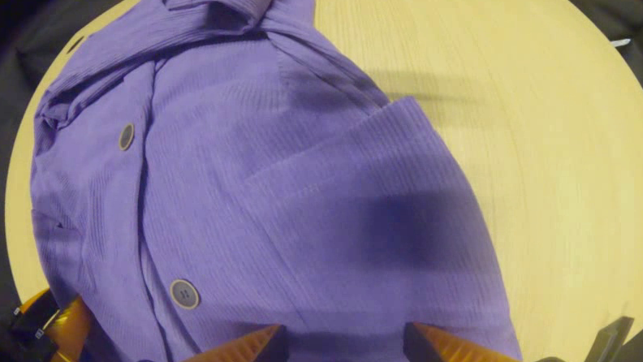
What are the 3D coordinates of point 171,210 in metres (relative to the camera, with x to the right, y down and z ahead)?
(-0.086, 0.015, 0.135)

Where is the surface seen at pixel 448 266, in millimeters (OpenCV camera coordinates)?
(60, 43, 109)

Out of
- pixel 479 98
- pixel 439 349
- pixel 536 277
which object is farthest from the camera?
pixel 479 98

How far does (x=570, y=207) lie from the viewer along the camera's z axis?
0.363 feet

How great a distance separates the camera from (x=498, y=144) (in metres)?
0.126

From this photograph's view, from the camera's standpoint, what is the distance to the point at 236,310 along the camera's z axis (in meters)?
0.117

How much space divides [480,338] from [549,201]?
9.7cm

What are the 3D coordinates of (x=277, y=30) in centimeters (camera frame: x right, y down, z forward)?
(-3.0, -11.4, 14.9)

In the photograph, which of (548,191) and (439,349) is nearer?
(439,349)

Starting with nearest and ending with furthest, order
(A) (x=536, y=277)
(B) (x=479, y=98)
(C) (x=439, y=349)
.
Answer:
(C) (x=439, y=349) → (A) (x=536, y=277) → (B) (x=479, y=98)

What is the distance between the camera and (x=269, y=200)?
125 mm

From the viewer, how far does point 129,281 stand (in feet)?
0.424

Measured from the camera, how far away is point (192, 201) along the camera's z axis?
0.438 feet

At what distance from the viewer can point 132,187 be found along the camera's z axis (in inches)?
5.56

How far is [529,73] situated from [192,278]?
0.875 feet

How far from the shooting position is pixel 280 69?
14.5cm

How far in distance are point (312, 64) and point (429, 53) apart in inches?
2.97

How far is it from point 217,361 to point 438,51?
0.741 ft

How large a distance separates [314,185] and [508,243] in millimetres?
107

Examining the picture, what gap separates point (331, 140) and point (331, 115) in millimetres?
18

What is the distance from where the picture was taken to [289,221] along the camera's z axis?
0.123 metres

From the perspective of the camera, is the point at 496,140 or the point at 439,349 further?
the point at 496,140
